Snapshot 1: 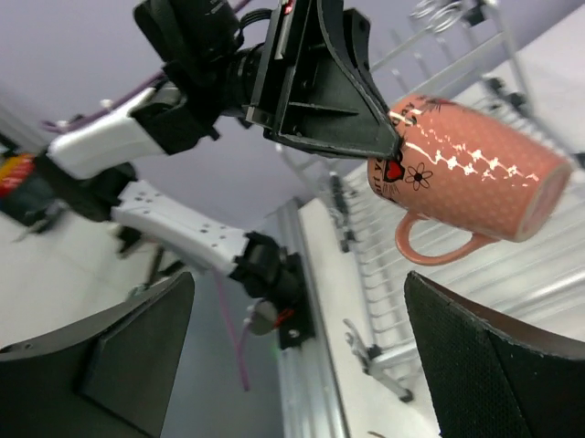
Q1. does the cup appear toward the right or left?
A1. Right

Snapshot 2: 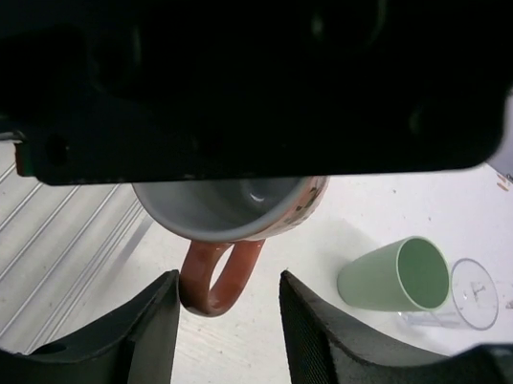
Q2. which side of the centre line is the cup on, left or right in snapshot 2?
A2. Right

